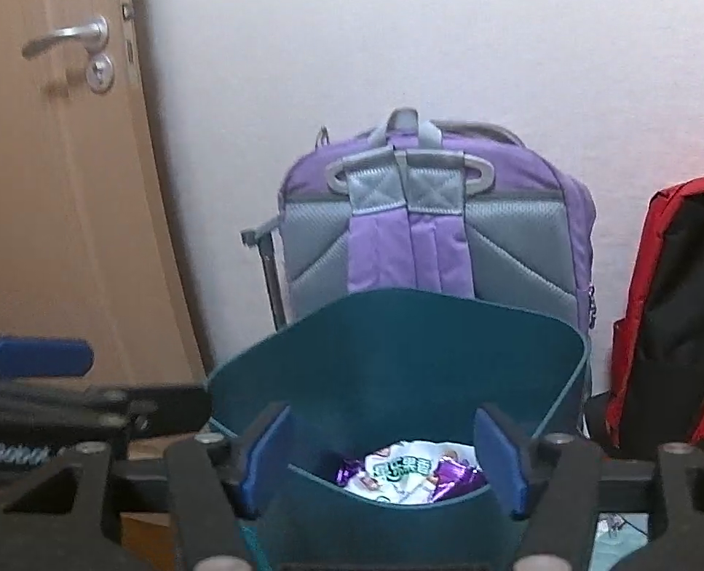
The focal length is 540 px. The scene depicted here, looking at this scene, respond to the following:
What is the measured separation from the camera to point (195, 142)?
81.3cm

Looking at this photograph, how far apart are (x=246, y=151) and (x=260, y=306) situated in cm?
25.3

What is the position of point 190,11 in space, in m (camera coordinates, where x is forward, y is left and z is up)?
(0.723, 0.250, 0.413)

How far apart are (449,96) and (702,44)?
306mm

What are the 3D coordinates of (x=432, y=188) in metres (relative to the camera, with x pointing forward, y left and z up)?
(0.446, -0.067, 0.081)

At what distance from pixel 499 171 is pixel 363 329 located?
179mm

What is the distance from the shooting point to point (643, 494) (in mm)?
80

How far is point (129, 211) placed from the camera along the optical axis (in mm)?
784

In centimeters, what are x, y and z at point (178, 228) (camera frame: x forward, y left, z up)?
(89.7, 29.7, 9.7)

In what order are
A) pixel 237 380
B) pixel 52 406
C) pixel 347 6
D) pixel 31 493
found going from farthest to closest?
pixel 347 6 > pixel 237 380 > pixel 52 406 > pixel 31 493

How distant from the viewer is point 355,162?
1.534 feet

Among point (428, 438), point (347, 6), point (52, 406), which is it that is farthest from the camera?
point (347, 6)

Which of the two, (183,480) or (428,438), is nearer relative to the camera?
(183,480)

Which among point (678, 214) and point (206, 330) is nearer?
point (678, 214)

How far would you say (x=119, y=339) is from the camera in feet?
2.922

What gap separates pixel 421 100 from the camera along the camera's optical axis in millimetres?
631

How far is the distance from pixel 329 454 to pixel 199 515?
42.7cm

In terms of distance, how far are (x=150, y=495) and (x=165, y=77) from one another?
83.6 centimetres

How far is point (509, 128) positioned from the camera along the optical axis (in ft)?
1.953

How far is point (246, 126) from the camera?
0.760 meters

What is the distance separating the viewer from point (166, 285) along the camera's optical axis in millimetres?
822

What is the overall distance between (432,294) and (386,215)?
0.257 feet

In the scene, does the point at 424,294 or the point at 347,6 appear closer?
the point at 424,294
